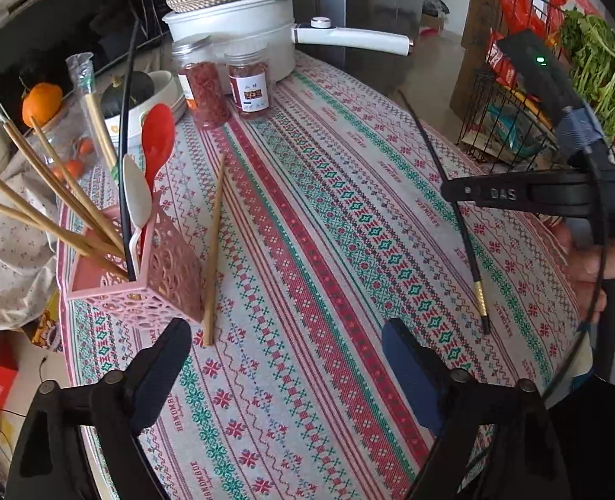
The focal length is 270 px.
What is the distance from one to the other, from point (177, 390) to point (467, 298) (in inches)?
10.90

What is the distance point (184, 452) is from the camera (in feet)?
0.517

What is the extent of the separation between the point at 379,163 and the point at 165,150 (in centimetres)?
24.7

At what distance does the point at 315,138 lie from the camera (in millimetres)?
335

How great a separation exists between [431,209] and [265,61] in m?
0.281

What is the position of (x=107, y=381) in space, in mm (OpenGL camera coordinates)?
(-60, -41, -57)

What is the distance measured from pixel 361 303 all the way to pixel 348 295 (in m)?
0.013

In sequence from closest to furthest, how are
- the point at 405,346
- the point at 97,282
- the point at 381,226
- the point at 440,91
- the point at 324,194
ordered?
the point at 405,346 < the point at 97,282 < the point at 381,226 < the point at 324,194 < the point at 440,91

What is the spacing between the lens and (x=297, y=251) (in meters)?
0.251

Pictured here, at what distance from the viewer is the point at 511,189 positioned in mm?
101

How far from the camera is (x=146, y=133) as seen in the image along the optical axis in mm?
138

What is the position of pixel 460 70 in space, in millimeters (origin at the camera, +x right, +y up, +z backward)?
(648, 730, -774)

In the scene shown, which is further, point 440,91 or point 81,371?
point 440,91

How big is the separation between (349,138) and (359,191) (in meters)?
0.097

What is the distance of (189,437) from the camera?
0.165 m

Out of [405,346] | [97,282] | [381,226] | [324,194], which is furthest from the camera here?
[324,194]

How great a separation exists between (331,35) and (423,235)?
363 mm

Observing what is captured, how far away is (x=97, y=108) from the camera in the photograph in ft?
0.324

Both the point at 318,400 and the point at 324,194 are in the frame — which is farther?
the point at 324,194

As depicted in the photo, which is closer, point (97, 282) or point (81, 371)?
point (97, 282)

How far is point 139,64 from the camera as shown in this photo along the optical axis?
39.9 cm

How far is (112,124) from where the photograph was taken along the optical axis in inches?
11.14

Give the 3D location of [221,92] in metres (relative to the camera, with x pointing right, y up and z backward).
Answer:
(-0.121, 0.229, -0.322)
